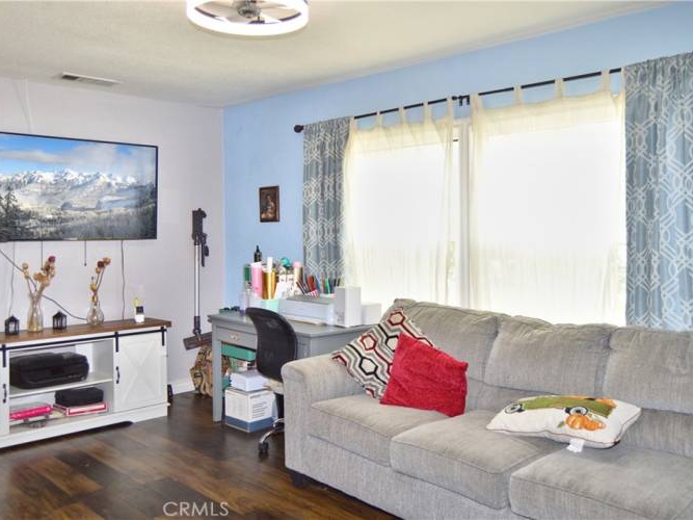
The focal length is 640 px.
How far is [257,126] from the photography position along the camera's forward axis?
5476 mm

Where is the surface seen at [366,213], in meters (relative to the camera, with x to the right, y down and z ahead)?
(0.14, -0.32, 4.49)

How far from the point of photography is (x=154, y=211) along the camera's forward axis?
5316 millimetres

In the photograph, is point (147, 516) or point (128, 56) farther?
point (128, 56)

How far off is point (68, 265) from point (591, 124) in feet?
12.5

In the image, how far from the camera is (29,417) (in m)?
4.27

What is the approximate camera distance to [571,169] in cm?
342

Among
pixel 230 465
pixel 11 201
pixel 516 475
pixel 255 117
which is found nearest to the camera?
pixel 516 475

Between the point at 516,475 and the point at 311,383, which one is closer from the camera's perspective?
the point at 516,475

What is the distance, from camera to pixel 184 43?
3.77m

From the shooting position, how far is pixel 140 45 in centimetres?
379

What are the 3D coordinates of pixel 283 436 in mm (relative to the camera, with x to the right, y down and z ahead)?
(-418, 1163, 4265)

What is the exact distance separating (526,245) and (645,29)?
1.25 m

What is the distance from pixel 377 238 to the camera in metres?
4.42

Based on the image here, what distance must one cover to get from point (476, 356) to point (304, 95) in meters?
2.66

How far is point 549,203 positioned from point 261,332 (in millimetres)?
1905

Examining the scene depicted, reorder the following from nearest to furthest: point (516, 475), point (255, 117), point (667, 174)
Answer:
point (516, 475)
point (667, 174)
point (255, 117)

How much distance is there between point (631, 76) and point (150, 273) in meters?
3.87

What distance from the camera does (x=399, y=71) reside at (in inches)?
171

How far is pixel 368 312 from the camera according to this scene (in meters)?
4.11

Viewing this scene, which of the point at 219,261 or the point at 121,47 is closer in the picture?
the point at 121,47

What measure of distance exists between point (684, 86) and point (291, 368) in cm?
238

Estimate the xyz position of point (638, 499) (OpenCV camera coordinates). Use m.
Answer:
(0.95, 0.78, 2.08)
